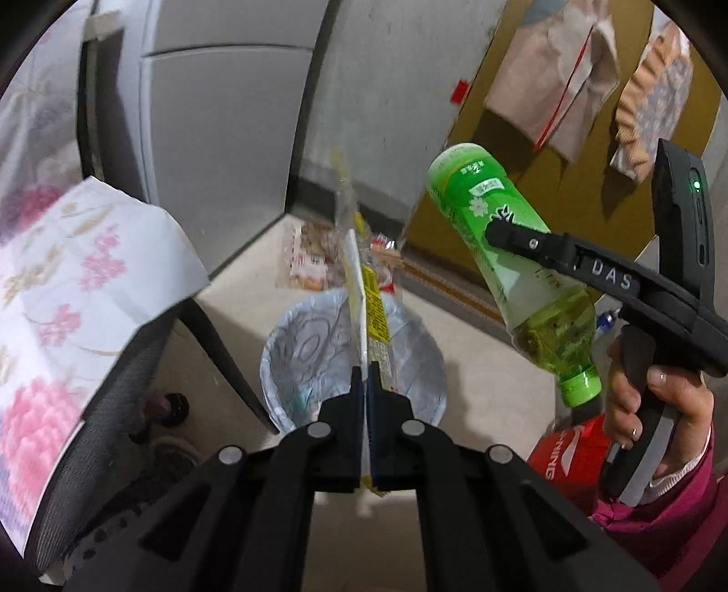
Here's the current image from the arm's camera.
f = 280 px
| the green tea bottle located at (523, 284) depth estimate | 14.9 centimetres |
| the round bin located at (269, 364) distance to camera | 35.4 centimetres |
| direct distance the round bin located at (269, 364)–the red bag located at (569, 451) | 70.2 centimetres |
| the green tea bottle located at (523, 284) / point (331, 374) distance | 41.1 centimetres |
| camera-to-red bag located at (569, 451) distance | 48.2 centimetres |
